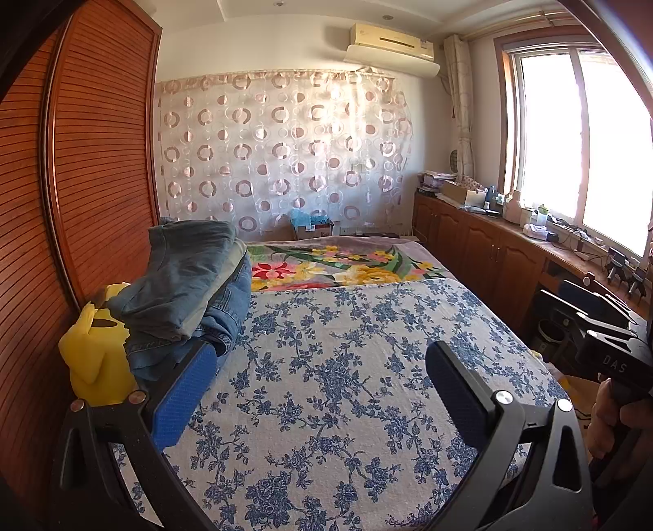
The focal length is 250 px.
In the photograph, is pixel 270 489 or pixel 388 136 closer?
pixel 270 489

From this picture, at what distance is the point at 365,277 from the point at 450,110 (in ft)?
7.065

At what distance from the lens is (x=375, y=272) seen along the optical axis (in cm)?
124.5

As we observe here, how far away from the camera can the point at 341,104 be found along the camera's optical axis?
178.0 cm

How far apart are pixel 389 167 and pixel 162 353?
2267 mm

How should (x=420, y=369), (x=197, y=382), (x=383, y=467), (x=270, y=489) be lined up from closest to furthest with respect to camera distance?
(x=197, y=382)
(x=270, y=489)
(x=383, y=467)
(x=420, y=369)

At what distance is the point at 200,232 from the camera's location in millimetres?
365

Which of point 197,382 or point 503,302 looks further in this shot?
point 503,302

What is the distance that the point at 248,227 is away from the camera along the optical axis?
6.890 feet

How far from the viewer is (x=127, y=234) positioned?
819 millimetres

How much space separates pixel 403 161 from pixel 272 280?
5.640 feet

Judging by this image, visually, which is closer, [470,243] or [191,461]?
[191,461]

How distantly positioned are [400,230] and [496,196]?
1023mm

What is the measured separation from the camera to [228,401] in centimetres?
28.8

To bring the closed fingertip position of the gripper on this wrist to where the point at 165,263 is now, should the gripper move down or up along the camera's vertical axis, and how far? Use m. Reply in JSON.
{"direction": "up", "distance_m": 0.053}

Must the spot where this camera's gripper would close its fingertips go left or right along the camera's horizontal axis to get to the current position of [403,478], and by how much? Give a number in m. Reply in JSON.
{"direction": "right", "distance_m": 0.089}

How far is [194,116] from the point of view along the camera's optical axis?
1.586m

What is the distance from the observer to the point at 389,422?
0.265 m

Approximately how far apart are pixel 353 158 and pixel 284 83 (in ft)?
2.941

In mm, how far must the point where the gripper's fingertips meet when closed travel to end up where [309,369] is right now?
243

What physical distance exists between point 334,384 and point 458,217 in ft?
5.994

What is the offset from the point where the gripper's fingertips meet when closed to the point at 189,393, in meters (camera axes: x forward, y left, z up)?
(-0.047, 0.052, -0.012)

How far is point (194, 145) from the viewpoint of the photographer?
1.695 meters

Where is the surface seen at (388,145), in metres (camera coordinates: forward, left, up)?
(1.989, -0.608, 1.168)

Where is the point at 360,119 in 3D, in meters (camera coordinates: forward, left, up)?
(1.857, -0.350, 1.349)

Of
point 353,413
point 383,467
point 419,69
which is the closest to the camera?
point 383,467

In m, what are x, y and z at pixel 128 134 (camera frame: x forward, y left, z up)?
(0.717, 0.823, 0.608)
